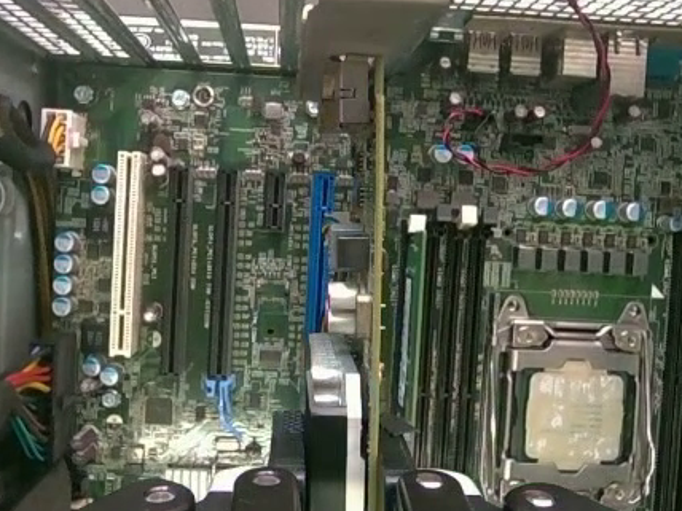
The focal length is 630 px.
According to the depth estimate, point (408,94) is 27 cm from the camera.
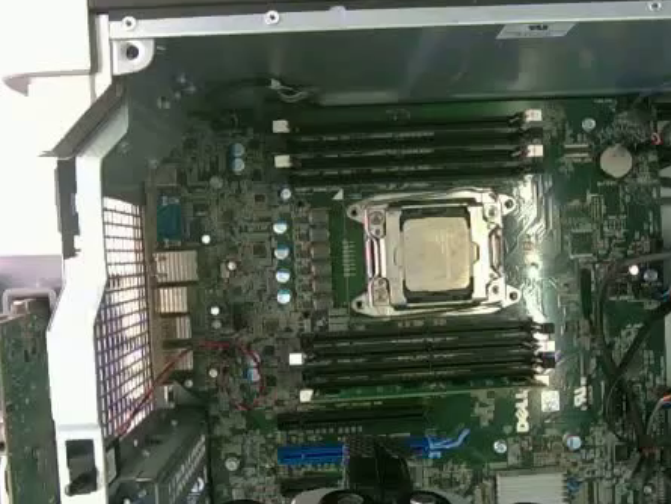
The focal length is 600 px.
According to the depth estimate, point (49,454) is 33 cm from the camera.
